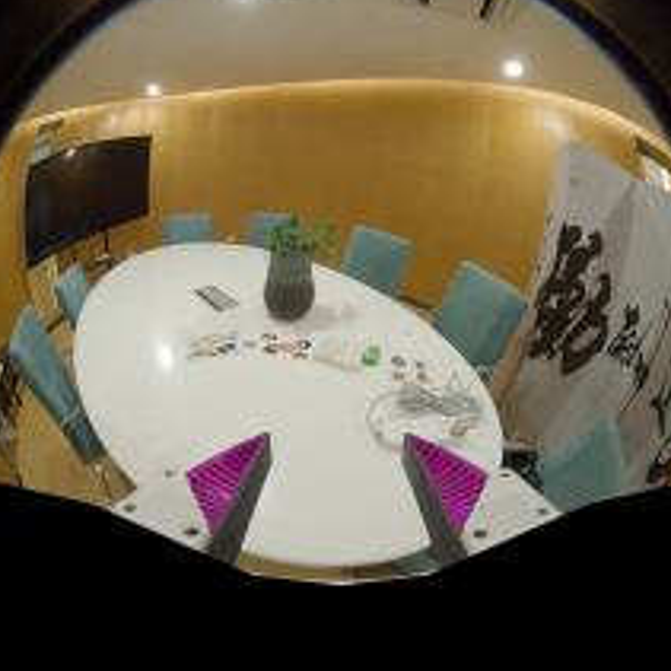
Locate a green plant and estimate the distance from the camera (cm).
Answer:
(284,240), 90.7 cm

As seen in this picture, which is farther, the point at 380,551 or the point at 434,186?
the point at 434,186

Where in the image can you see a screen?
(87, 189)

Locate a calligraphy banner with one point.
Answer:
[599, 313]

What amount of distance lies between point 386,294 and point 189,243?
1658mm

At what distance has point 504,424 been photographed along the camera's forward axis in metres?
1.483

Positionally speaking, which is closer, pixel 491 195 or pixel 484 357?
pixel 484 357

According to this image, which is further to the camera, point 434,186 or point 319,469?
point 434,186

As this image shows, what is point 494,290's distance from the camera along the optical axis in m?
1.217

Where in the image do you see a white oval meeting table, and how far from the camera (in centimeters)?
(176, 424), 59.3 centimeters

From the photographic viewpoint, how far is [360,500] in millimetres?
502

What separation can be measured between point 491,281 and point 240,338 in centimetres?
120.2

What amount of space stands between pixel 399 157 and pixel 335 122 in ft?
3.067

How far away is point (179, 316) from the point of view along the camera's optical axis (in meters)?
1.021

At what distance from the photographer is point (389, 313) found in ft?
4.070

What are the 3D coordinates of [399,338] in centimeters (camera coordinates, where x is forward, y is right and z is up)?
(106.9, 24.8, -1.2)

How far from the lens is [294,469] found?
55.5 centimetres

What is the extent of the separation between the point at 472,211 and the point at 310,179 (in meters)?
1.985

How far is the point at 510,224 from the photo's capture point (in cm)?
203.6

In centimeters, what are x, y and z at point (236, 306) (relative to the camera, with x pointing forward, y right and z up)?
(114.7, -42.6, 12.3)

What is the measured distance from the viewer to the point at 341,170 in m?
2.889
